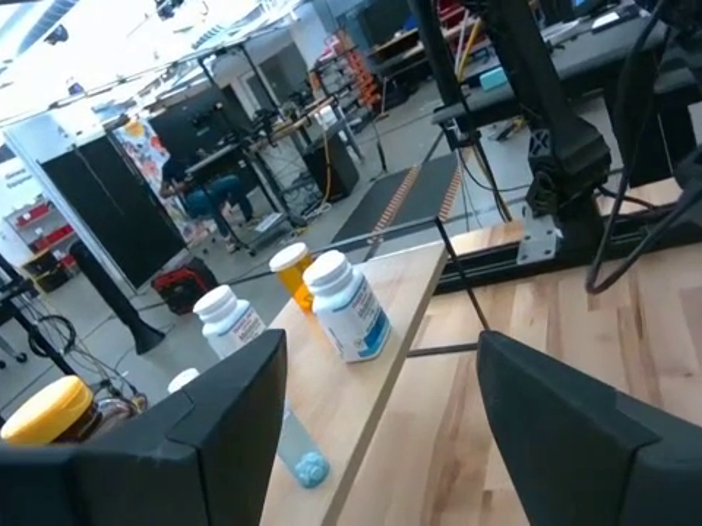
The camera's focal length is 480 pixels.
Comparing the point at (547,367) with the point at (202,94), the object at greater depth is the point at (202,94).
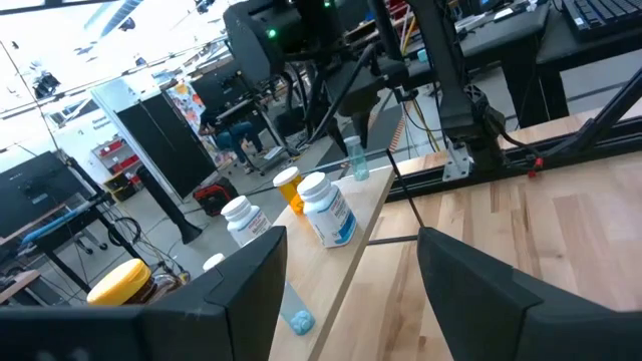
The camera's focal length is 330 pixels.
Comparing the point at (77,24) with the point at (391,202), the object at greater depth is the point at (77,24).
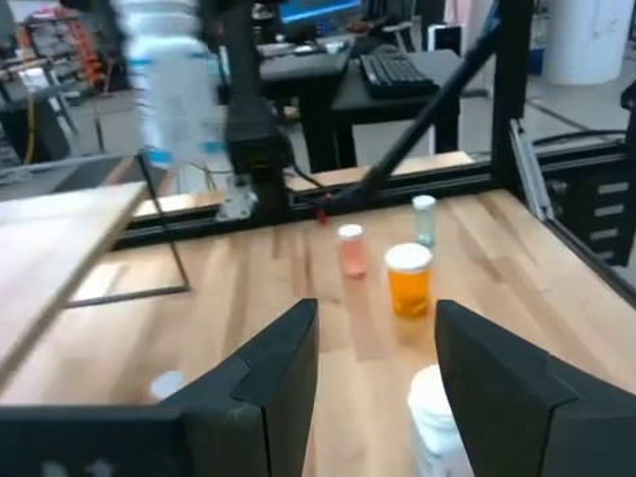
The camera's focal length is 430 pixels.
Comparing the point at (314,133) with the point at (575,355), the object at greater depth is the point at (314,133).
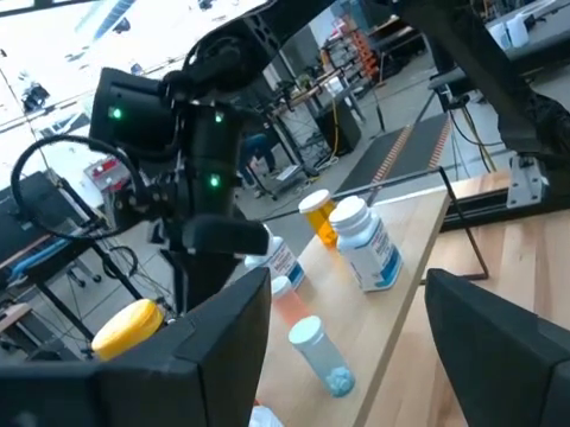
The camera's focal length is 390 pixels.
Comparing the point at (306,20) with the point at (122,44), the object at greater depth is the point at (122,44).
